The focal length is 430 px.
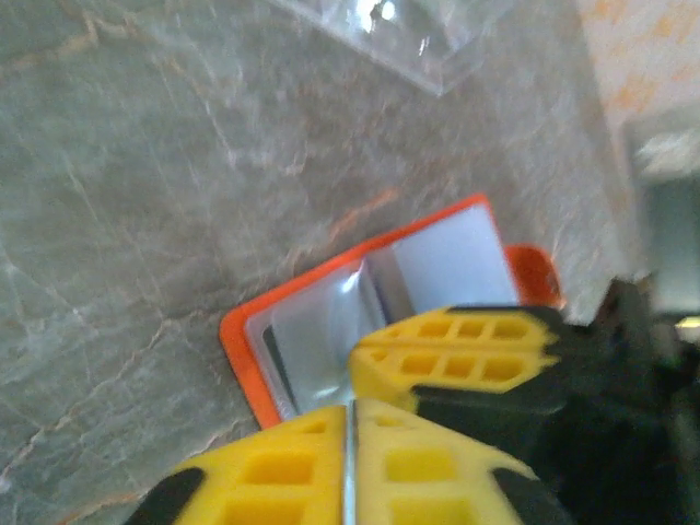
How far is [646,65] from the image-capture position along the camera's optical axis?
1.972ft

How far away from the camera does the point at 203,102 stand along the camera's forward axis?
0.146m

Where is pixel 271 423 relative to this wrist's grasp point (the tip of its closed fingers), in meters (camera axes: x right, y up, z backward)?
(-0.025, -0.017, -0.046)

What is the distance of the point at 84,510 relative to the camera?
101 mm

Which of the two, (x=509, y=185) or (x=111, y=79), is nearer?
(x=111, y=79)

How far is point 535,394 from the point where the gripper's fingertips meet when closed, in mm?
49

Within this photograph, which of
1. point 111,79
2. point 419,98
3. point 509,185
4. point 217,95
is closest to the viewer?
point 111,79

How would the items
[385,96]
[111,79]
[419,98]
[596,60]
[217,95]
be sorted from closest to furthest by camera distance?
[111,79]
[217,95]
[385,96]
[419,98]
[596,60]

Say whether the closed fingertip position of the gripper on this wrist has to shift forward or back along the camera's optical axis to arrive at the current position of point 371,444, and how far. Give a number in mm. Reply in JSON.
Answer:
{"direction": "back", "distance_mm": 23}

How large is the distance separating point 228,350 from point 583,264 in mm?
371

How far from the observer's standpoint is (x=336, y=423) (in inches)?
3.11

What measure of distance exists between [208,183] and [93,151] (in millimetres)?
34

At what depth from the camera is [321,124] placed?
0.185 m

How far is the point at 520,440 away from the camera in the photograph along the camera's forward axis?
0.352ft

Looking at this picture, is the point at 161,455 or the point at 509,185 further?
the point at 509,185

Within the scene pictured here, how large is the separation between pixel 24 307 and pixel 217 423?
0.195 ft

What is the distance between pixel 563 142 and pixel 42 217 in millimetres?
453

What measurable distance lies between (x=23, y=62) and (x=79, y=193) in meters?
0.036

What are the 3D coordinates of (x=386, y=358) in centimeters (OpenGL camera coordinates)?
(1.4, -3.1, -13.9)

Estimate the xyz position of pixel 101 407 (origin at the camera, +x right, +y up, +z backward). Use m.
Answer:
(-0.062, -0.036, -0.108)

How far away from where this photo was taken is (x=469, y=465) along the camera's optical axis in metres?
0.064

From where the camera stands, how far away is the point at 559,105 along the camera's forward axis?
44.7cm

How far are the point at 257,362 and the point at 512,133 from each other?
0.941 ft

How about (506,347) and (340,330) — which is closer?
(506,347)

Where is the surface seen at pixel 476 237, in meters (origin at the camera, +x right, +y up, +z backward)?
(0.065, 0.013, -0.213)

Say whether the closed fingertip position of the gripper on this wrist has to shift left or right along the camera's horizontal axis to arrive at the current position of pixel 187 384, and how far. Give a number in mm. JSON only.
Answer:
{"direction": "left", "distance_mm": 47}

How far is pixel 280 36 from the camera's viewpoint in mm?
178
